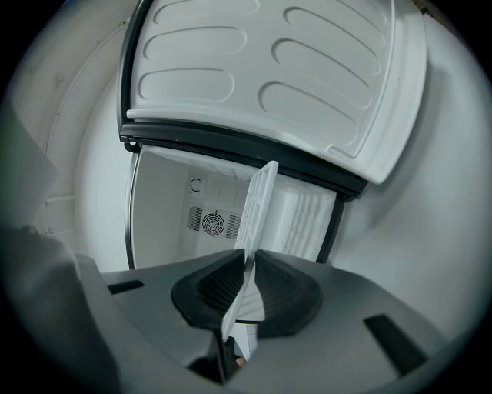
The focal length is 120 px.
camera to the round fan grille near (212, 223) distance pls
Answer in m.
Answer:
The camera is 0.409 meters from the round fan grille near (212, 223).
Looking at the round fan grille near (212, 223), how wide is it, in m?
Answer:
It's about 0.082 meters across.
